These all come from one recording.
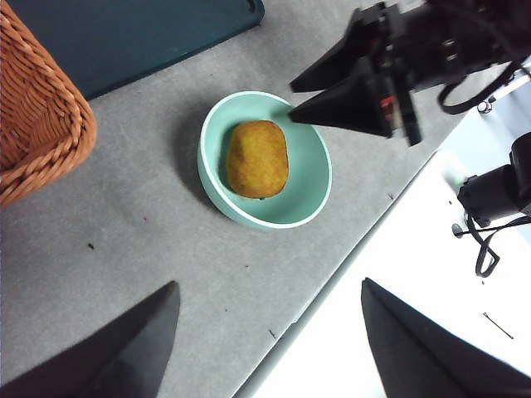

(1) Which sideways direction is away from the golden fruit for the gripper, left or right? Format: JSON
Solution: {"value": "right"}
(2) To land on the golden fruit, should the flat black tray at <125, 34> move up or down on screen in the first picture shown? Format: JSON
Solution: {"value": "down"}
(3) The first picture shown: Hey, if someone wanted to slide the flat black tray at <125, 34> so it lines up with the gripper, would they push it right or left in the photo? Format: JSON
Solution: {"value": "right"}
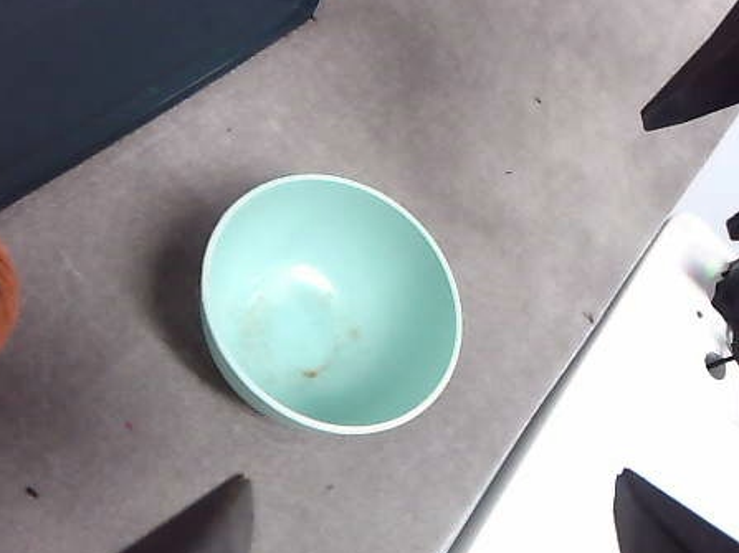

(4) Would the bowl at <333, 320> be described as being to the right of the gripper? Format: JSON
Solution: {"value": false}
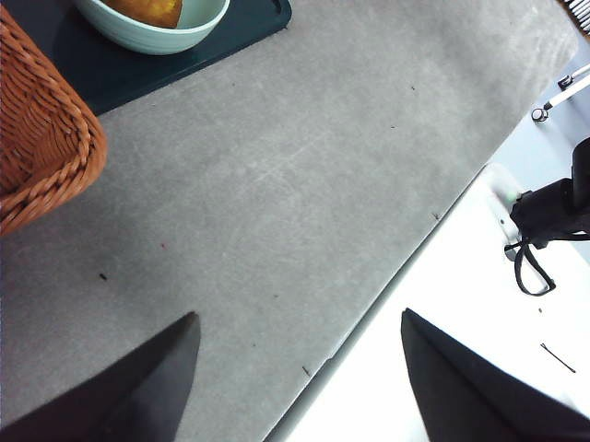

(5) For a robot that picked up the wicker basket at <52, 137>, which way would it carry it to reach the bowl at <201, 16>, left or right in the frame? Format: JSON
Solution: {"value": "right"}
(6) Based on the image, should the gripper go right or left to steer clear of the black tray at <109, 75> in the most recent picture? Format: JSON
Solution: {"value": "right"}
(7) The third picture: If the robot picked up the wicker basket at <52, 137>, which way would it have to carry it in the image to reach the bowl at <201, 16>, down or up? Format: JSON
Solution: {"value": "up"}
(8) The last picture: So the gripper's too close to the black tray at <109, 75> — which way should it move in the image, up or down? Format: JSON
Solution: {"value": "down"}
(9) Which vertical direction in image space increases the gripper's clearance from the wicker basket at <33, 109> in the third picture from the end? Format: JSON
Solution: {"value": "down"}
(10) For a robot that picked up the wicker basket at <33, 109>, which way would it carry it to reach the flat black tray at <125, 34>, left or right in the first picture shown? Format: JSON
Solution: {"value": "right"}
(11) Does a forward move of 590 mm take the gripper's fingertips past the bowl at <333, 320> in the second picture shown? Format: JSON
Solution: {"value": true}
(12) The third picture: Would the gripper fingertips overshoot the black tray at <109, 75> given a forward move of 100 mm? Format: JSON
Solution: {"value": false}
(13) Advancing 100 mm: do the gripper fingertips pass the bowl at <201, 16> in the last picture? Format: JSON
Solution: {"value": false}
